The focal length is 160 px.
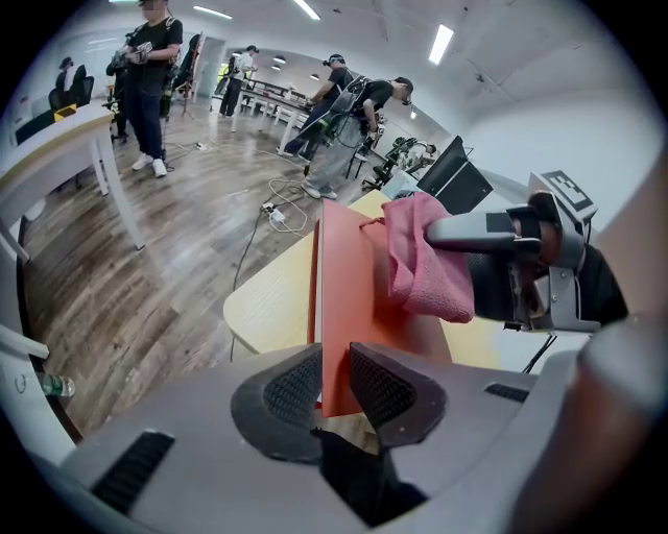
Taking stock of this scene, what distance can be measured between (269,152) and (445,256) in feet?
8.70

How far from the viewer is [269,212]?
1209 mm

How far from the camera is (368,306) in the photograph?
138mm

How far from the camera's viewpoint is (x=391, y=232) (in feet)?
0.53

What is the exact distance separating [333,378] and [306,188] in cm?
189.3

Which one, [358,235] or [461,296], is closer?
[461,296]

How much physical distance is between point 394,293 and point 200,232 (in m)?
1.21

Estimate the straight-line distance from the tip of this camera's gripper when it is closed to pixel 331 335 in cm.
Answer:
1.2

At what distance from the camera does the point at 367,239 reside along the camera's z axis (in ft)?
0.61

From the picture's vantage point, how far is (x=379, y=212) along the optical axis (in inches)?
16.36

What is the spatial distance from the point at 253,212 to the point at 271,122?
3.89 metres

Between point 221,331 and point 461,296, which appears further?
point 221,331

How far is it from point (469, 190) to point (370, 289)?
1.59 m

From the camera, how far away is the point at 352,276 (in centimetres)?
14.6

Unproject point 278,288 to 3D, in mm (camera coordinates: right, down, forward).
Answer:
(-57, 25, 152)

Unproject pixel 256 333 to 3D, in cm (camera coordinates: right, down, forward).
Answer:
(-6.6, 5.8, 11.8)

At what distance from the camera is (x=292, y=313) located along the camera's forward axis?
144mm

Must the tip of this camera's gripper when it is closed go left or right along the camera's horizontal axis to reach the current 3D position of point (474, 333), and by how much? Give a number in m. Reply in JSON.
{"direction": "right", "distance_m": 0.352}

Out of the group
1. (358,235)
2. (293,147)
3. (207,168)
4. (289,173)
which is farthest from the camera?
(293,147)

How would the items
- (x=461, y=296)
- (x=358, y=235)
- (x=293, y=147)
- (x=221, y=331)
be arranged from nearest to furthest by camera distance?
(x=461, y=296) → (x=358, y=235) → (x=221, y=331) → (x=293, y=147)

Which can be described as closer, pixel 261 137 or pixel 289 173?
pixel 289 173

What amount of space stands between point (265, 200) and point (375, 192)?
3.778ft

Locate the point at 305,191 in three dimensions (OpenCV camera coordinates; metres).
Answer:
(-0.343, -0.846, 1.716)

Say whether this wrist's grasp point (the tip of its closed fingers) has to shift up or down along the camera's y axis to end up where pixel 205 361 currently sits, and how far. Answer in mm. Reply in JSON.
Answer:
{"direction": "down", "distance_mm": 396}

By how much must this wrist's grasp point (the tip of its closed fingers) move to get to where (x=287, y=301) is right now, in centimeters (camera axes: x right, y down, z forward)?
(-5.4, -1.6, 3.8)

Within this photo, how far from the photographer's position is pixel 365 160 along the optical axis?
2415 millimetres

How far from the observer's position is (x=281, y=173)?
5.622 feet
